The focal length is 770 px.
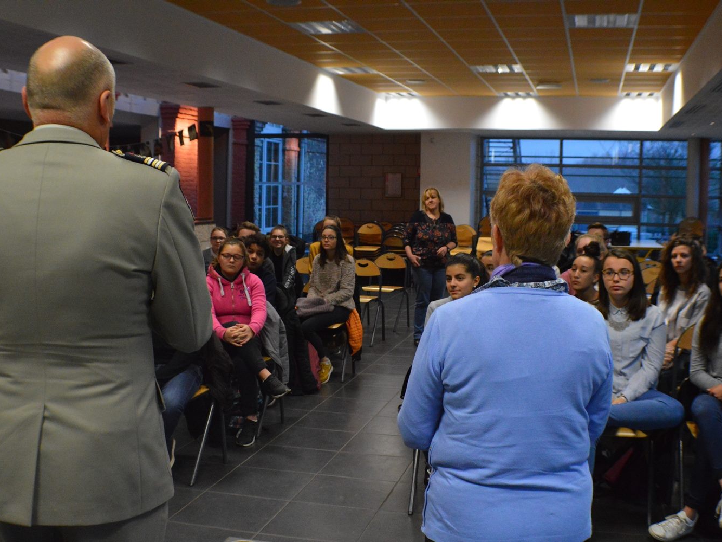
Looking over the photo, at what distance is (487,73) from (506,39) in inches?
101

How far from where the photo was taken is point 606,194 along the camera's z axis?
50.5 ft

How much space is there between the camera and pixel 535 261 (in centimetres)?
148

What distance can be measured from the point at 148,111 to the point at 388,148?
476 centimetres

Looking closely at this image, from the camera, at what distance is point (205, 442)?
4.22 metres

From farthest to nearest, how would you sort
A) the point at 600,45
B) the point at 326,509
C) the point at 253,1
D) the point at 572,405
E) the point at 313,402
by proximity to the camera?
the point at 600,45 → the point at 253,1 → the point at 313,402 → the point at 326,509 → the point at 572,405

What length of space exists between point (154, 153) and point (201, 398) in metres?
6.03

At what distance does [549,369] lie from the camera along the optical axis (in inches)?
55.7

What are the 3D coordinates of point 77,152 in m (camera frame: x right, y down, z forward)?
(-0.46, -0.19, 1.25)

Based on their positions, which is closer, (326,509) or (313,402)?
(326,509)

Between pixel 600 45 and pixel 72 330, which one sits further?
pixel 600 45

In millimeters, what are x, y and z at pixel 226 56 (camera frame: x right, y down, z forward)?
(-1404, -2244, 8051)

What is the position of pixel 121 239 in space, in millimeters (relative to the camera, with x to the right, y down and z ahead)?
(-381, -50, 1221)

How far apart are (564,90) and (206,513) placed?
34.7 ft

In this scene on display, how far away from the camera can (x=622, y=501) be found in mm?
3820

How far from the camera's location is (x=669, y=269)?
4806 mm

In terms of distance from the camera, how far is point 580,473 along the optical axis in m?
1.47

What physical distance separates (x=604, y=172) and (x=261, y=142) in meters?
7.22

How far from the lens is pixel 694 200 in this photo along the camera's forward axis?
14578mm

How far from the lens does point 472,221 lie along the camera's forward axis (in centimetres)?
1520

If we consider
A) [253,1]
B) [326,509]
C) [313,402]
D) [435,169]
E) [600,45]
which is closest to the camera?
[326,509]

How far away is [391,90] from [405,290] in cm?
515

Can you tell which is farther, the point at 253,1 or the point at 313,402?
the point at 253,1
